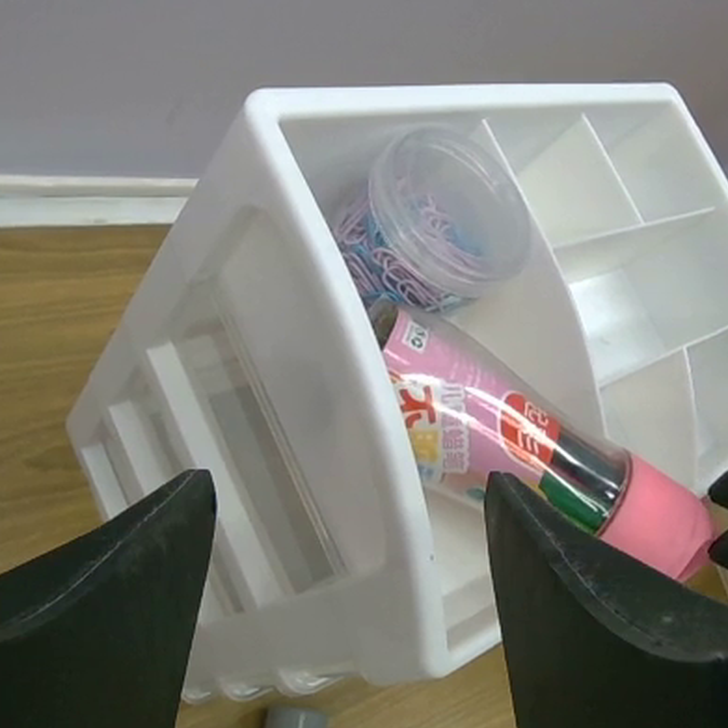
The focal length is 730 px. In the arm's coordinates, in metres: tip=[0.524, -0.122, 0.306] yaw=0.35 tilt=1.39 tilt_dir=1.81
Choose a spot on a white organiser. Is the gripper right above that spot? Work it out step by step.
White organiser: pixel (239, 369)
Going straight down, the gripper lands at: (85, 657)
Error right in the picture ~ 0.001 m
Error up in the picture ~ 0.069 m
Picture right, in the arm's axes = (cos(yaw), sin(yaw)) = (cos(0.35), sin(0.35)) = (0.939, 0.343)
Picture up, in the arm's axes = (-sin(yaw), cos(yaw)) = (-0.343, 0.939)
Move = error right * picture right + error up * picture up = 0.001 * (0.939, 0.343) + 0.069 * (-0.343, 0.939) = (-0.023, 0.065) m
Target = tip + move = (0.524, -0.122) + (-0.023, 0.065) = (0.501, -0.057) m
Distance to move = sqrt((-0.023)**2 + 0.065**2) = 0.069 m
Lined up (within 0.02 m)? 0.069 >= 0.02, so no
